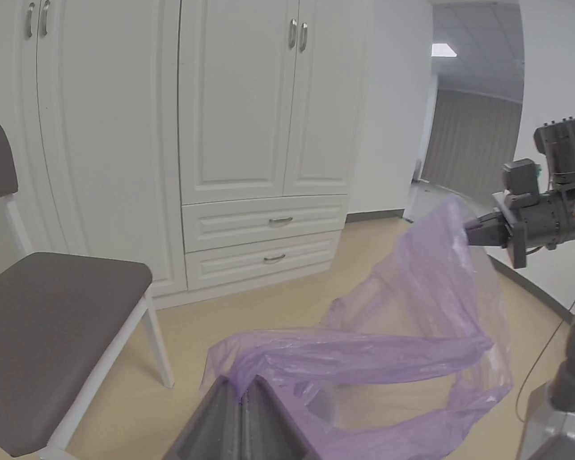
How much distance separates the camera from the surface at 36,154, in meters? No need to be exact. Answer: approx. 0.39 meters
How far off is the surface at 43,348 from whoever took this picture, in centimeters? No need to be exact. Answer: approx. 17 centimeters
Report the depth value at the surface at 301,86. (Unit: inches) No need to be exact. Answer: approx. 31 inches
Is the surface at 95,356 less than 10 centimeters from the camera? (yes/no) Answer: no
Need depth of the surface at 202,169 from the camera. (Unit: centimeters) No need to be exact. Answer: approx. 71 centimeters
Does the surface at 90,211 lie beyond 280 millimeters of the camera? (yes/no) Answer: yes
